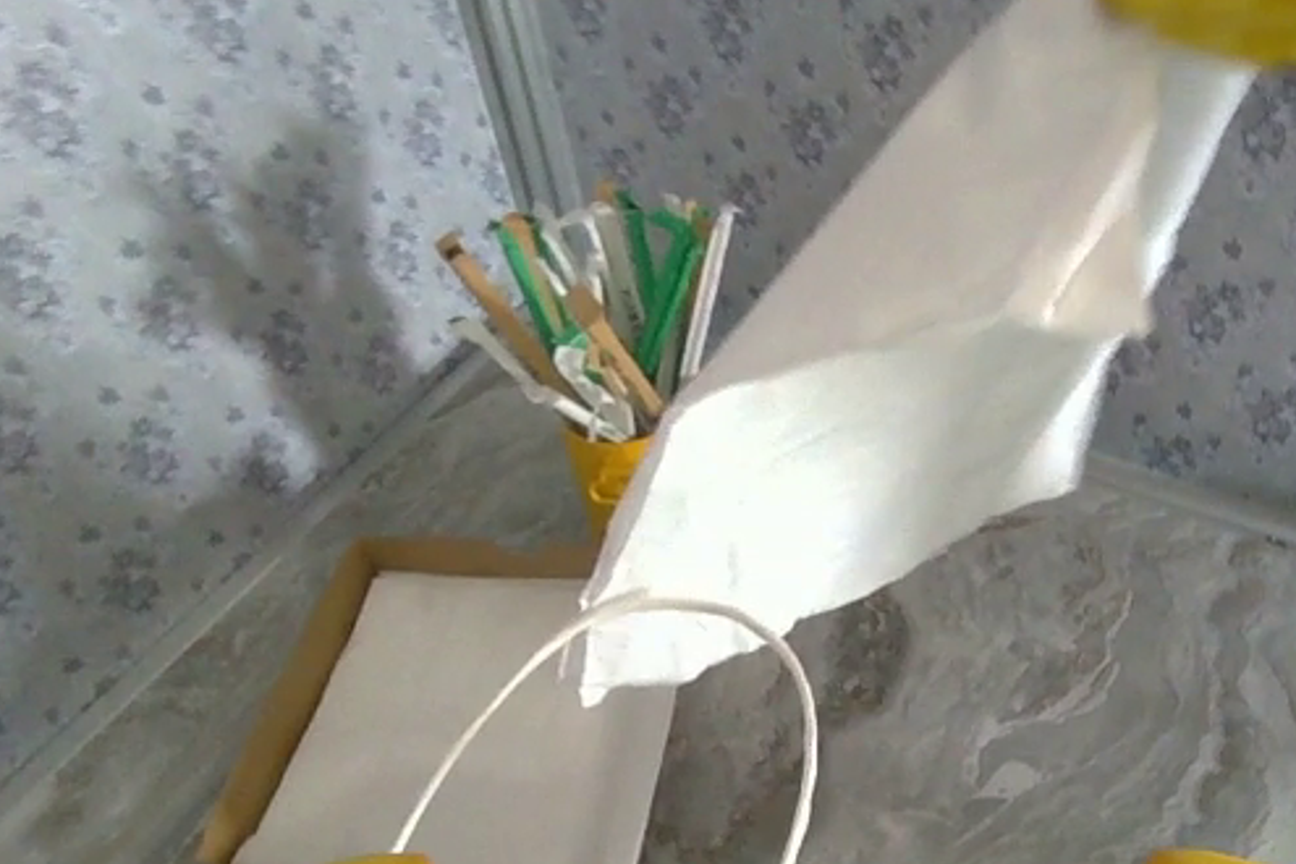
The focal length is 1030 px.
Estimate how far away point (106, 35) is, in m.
0.54
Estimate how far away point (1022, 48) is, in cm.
17.1
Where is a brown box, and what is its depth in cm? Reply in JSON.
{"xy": [464, 558], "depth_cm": 64.0}
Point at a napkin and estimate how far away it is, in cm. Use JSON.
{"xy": [907, 388], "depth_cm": 17.1}
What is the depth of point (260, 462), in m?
0.72
